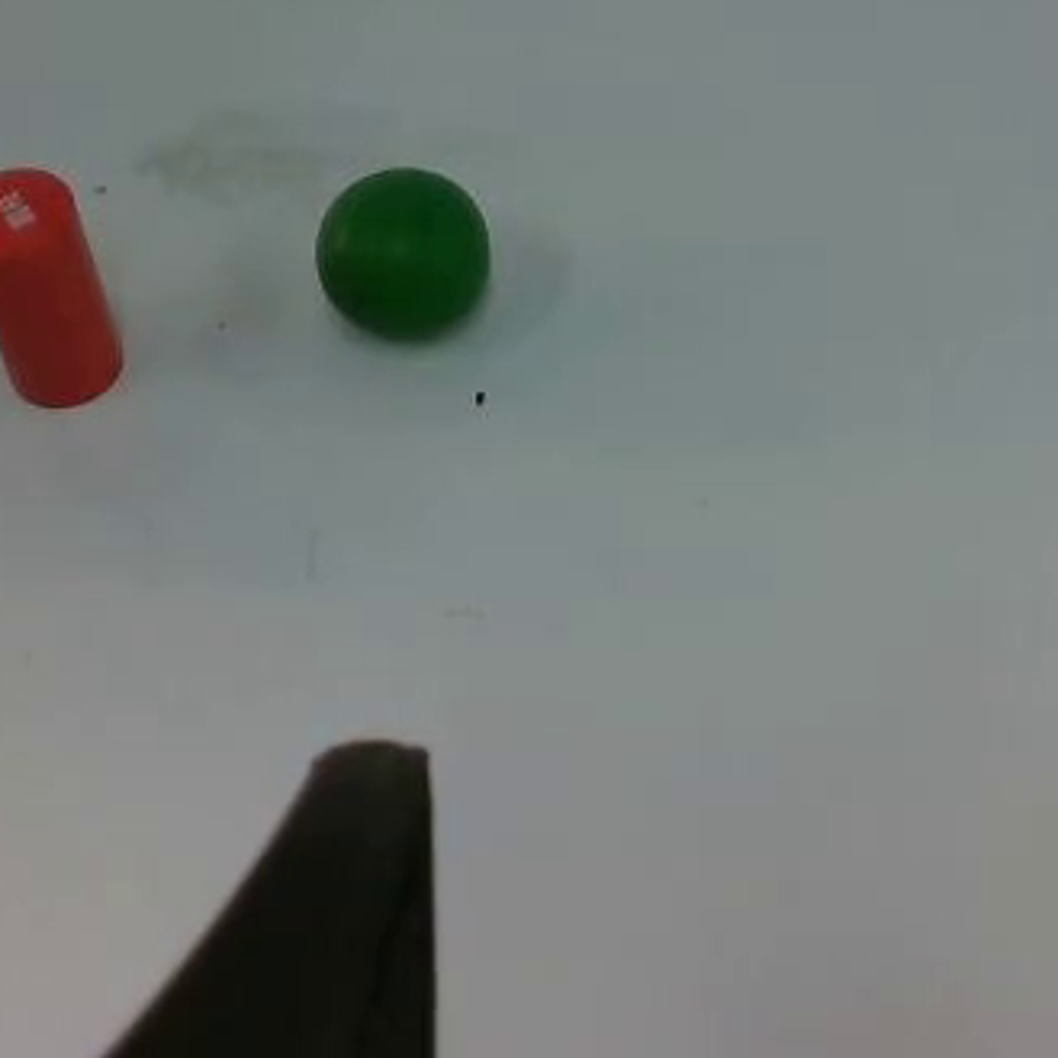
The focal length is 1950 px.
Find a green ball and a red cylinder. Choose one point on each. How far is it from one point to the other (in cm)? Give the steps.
Green ball: at (400, 239), depth ≈ 48.8 cm
Red cylinder: at (20, 239), depth ≈ 45.8 cm
Offset across the image ≈ 8.7 cm
Depth offset = 48.8 − 45.8 = 3.0 cm
Total distance = √(offset across the image² + depth offset²) = √(8.7² + 3.0²) = 9.2 cm
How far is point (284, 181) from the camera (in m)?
0.550
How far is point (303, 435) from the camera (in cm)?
49.2
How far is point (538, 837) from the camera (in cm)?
41.9
